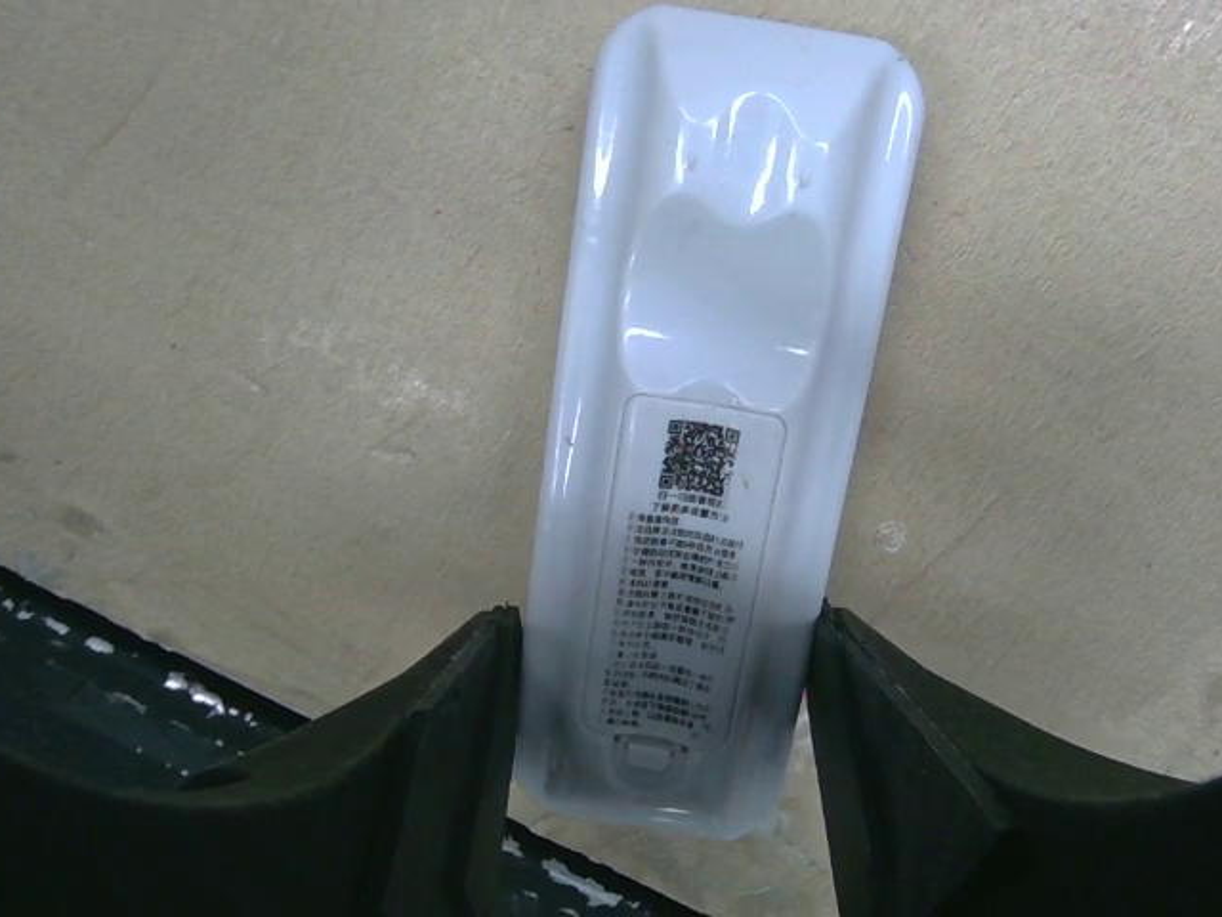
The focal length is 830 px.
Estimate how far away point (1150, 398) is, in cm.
15.0
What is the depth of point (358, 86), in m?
0.143
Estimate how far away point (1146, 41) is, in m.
0.134
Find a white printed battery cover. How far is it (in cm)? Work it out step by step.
Pixel: (755, 115)
Opposite edges: (553, 399), (852, 449)
Apparent size = √((852 − 553)² + (449 − 399)²) = 303 px
Physical size ≈ 4.8 cm
Distance from the camera = focal length × physical size / apparent size = 830 × 4.8 / 303 = 13.1 cm
